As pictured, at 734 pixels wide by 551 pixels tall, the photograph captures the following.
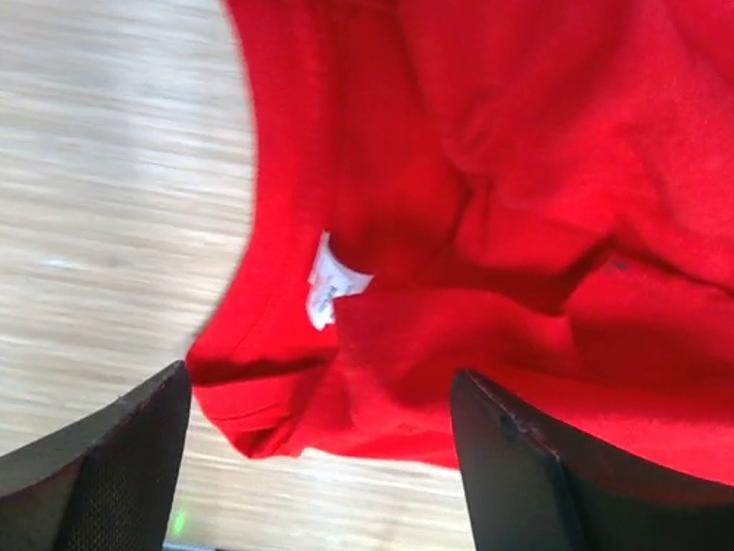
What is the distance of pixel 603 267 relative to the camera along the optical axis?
19.0 centimetres

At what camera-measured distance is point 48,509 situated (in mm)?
69

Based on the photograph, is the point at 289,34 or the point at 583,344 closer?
the point at 289,34

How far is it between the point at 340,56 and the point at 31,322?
17.0 centimetres

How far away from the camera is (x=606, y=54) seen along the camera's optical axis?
0.15 meters

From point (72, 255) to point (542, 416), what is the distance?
178 mm

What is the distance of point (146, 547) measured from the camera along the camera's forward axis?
0.11 meters

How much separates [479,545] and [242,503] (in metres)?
0.22

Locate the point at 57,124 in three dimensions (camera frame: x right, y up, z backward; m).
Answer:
(-0.097, 0.047, -0.176)

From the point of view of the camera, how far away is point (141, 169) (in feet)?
0.61

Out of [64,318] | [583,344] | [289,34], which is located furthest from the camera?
[64,318]

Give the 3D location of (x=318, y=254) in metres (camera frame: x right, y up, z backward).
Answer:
(-0.017, 0.007, -0.194)

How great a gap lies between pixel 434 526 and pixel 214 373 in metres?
0.17

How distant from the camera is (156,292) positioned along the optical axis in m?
0.22

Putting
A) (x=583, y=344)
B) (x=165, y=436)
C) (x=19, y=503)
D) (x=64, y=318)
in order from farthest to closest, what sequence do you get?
(x=64, y=318), (x=583, y=344), (x=165, y=436), (x=19, y=503)

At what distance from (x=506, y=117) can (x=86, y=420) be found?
0.13 m

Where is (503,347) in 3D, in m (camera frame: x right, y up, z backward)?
(0.045, -0.024, -0.192)

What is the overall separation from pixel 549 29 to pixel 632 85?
2.5 cm

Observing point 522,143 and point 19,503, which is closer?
point 19,503

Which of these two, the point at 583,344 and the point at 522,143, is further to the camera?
the point at 583,344

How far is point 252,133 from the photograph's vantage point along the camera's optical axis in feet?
0.58

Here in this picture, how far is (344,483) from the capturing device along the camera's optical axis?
29.2 cm

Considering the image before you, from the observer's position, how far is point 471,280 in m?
0.20
